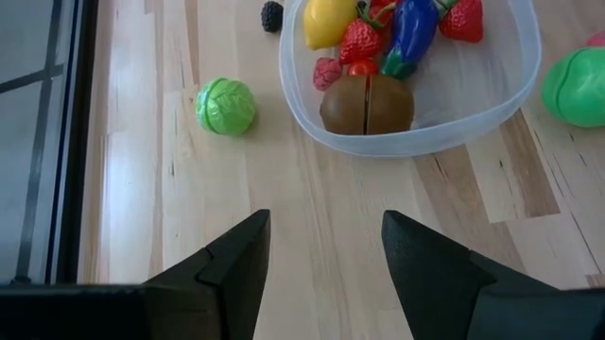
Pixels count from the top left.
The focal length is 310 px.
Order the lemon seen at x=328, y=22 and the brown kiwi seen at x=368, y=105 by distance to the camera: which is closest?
the brown kiwi
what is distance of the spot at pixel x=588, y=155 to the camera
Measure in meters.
0.207 meters
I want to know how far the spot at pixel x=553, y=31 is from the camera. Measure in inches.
9.2 inches
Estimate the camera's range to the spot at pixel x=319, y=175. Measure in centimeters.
25.3 centimeters
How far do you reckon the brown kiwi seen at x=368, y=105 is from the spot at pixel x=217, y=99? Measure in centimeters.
12.2 centimeters
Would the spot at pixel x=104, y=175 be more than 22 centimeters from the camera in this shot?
yes
